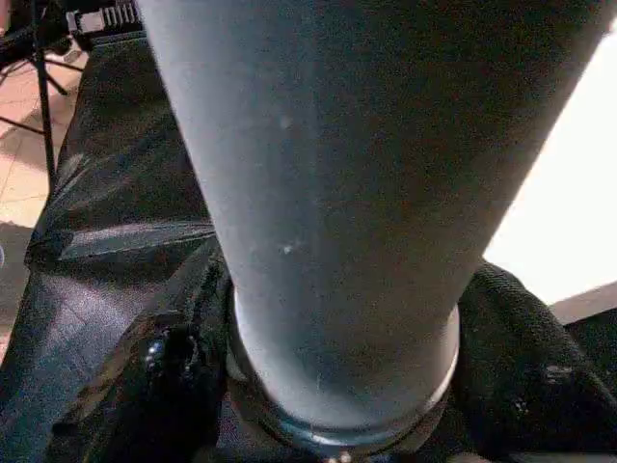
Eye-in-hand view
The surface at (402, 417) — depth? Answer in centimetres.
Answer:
about 8.0 centimetres
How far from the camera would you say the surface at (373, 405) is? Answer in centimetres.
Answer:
about 7.9 centimetres
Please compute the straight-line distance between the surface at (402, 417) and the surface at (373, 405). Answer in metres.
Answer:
about 0.007 metres
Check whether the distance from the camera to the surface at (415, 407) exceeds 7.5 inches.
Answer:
no
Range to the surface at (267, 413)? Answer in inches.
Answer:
about 3.3 inches
